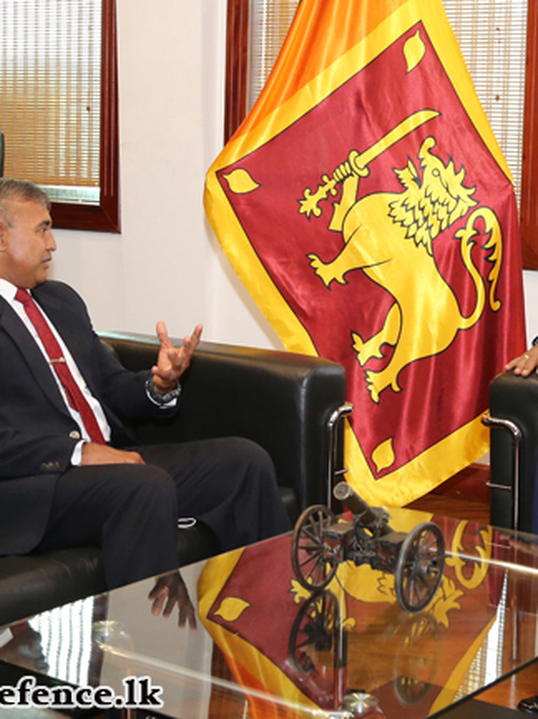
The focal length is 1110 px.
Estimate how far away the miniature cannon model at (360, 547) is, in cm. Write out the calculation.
Edge pixels: (293, 529), (444, 562)
Real size: about 28.9 cm
Size in pixels = sqrt((444 - 293)^2 + (562 - 529)^2) = 155 px
Distance = focal length * real size / size in pixels = 1110 * 28.9 / 155 = 207.0 cm
